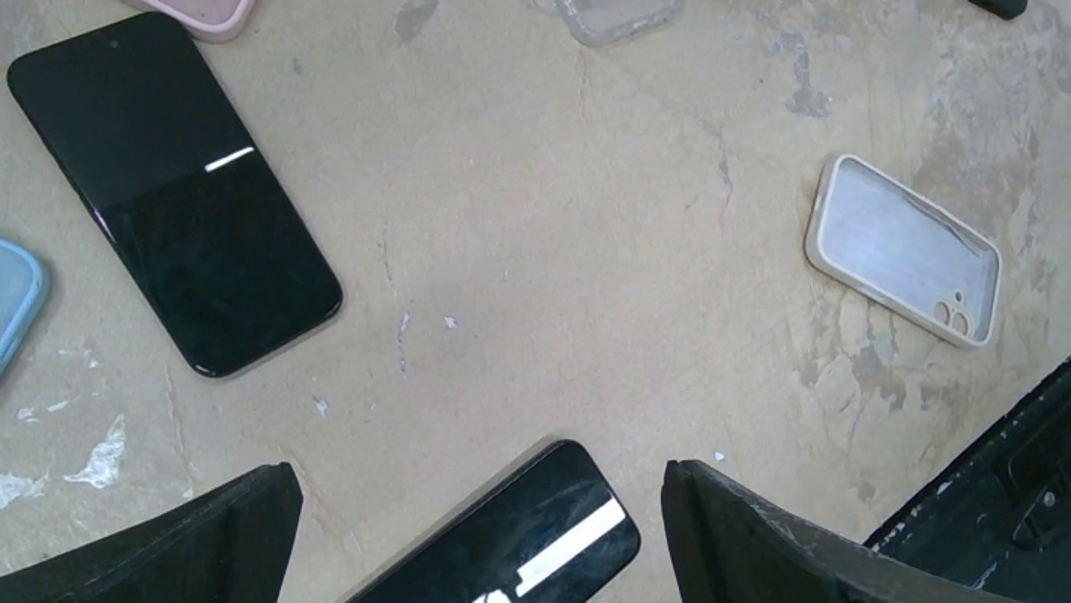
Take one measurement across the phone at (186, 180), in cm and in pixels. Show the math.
Real size ≈ 7.1 cm
Endpoints: (102, 232), (252, 140)
Apparent size = √((252 - 102)² + (232 - 140)²) = 176 px
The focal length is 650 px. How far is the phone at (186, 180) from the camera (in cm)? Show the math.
Distance = focal length × real size / apparent size = 650 × 7.1 / 176 = 26.2 cm
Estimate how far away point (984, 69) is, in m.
0.454
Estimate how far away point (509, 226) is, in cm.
32.3
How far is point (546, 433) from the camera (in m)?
0.321
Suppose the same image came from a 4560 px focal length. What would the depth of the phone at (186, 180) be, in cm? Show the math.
Distance = focal length × real size / apparent size = 4560 × 7.1 / 176 = 184.0 cm
